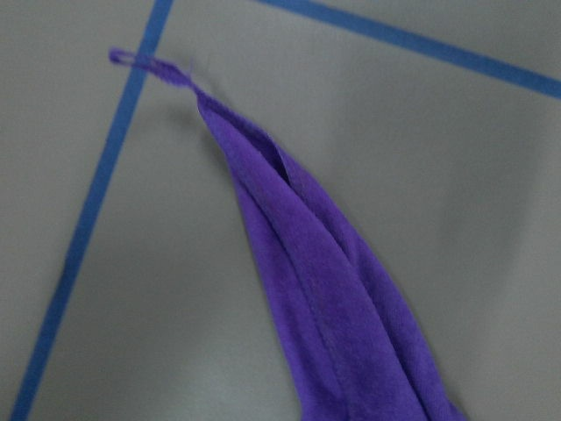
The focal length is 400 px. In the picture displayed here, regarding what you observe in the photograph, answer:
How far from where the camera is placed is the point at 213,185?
0.232 metres

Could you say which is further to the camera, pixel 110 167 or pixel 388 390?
pixel 110 167

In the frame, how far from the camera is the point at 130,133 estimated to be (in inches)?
9.13

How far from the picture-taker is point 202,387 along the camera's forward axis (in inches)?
9.21

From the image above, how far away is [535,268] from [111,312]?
246 millimetres

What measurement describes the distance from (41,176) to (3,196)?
25 millimetres

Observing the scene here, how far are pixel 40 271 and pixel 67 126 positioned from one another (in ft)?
0.279

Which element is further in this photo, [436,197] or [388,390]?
[436,197]

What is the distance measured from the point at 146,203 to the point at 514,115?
217 mm

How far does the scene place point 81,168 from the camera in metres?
0.232

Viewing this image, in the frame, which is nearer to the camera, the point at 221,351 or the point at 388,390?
the point at 388,390

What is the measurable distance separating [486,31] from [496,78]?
0.091 feet

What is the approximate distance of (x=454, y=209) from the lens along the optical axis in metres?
0.232

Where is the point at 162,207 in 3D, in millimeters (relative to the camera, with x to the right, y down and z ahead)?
(-68, -1, 233)

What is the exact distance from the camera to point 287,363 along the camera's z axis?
22.4 centimetres

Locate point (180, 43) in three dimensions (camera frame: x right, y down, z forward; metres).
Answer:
(-0.057, -0.095, 0.231)

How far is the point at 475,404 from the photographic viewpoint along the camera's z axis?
23.3 cm

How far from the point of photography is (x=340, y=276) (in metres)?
0.211

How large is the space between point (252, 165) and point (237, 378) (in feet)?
0.403

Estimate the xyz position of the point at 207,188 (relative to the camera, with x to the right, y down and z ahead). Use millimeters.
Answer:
(-42, -12, 232)

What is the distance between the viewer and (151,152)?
9.13 inches
